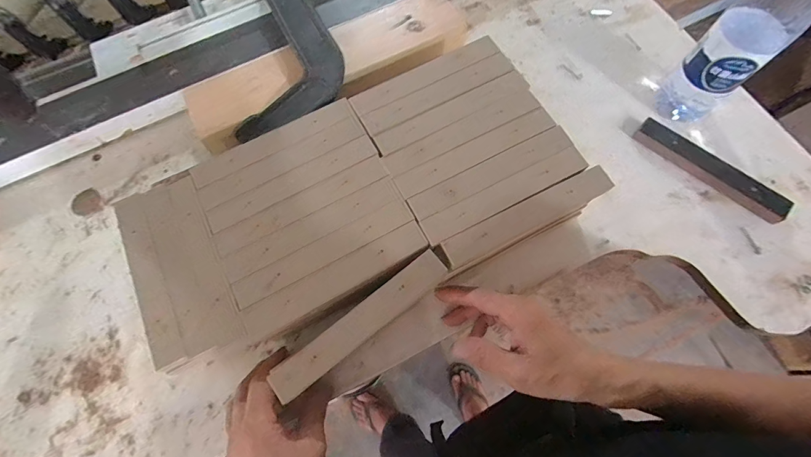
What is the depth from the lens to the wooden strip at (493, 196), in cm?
35.6
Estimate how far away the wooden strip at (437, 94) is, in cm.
39.3
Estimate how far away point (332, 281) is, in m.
0.333
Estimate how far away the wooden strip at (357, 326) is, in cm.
32.2
